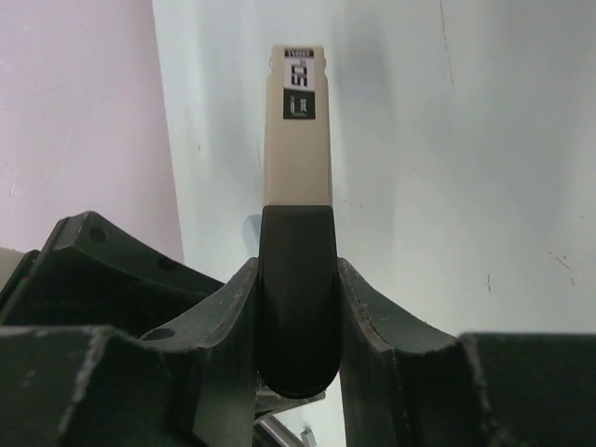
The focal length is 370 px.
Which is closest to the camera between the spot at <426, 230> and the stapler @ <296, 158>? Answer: the stapler @ <296, 158>
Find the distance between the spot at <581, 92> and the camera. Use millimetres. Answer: 157 millimeters
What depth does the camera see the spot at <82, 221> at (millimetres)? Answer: 150 millimeters
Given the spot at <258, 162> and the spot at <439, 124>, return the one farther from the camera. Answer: the spot at <258, 162>
